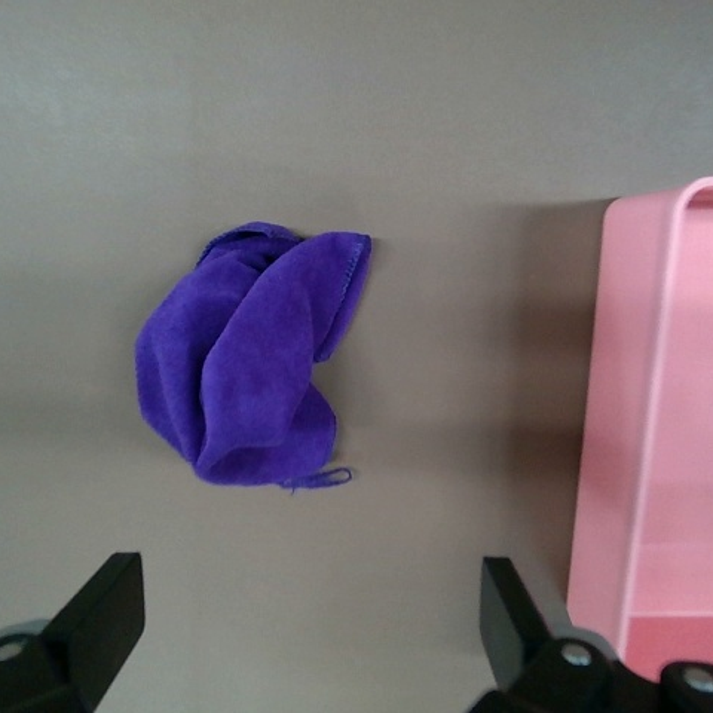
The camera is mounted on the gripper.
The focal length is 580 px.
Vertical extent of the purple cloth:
8.4 cm.
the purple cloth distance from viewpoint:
29.6 cm.
